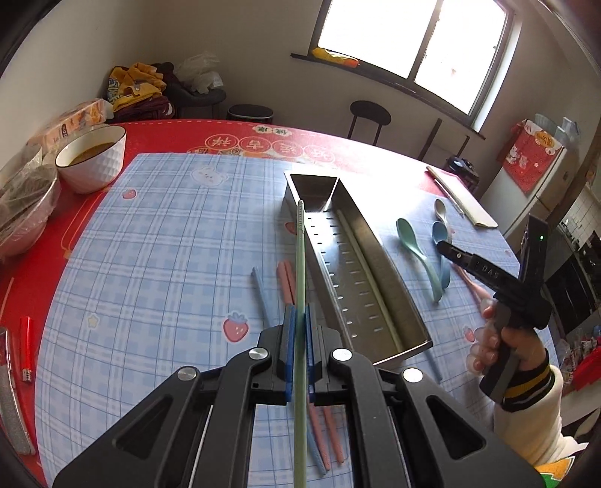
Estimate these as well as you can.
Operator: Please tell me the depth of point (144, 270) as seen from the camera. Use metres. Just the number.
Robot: 0.219
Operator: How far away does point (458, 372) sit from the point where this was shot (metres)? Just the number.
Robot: 0.216
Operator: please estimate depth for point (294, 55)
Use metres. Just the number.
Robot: 0.879
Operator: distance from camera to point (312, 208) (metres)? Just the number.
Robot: 0.350
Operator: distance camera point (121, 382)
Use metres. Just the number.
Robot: 0.138
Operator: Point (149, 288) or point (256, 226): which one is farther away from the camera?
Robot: point (256, 226)
